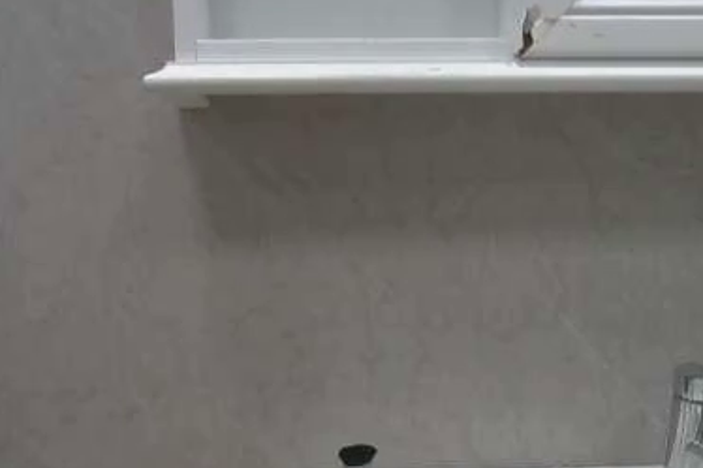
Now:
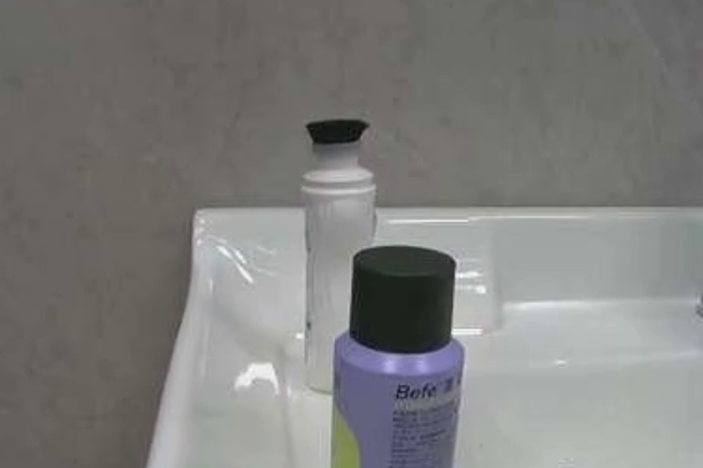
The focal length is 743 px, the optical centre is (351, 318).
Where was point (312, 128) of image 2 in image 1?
[343, 453]
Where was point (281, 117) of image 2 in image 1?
[330, 412]
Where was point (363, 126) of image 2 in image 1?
[374, 450]
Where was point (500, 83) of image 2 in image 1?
[486, 385]
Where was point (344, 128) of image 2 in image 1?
[362, 453]
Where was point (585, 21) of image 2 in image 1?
[544, 341]
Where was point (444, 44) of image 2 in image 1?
[443, 361]
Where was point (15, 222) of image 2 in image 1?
out of view
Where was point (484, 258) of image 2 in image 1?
out of view
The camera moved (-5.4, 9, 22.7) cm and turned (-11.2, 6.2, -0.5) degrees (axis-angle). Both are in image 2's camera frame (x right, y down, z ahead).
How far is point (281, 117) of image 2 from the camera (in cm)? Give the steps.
Match in image 1: (330, 412)
Lens distortion: small
Without the rotation = (330, 412) rotated by (11.2, -6.2, 0.5) degrees = (249, 266)
Shift in y = 266 - 117 = 149 px
Pixels from centre = 266 - 318 = -52 px
Depth = (focal length × move down - pixels from centre × move ahead) / shift = (743 × 9 - (-52) × 22.7) / 149 = (6687 - (-1180.4)) / 149 = 7867.4 / 149 = 52.8 cm
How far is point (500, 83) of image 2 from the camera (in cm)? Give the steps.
Match in image 1: (486, 385)
Lens distortion: small
Without the rotation = (486, 385) rotated by (11.2, -6.2, 0.5) degrees = (404, 240)
Shift in y = 240 - 83 = 157 px
Pixels from centre = 240 - 318 = -78 px
Depth = (focal length × move down - pixels from centre × move ahead) / shift = (743 × 9 - (-78) × 22.7) / 157 = (6687 - (-1770.6)) / 157 = 8457.6 / 157 = 53.9 cm
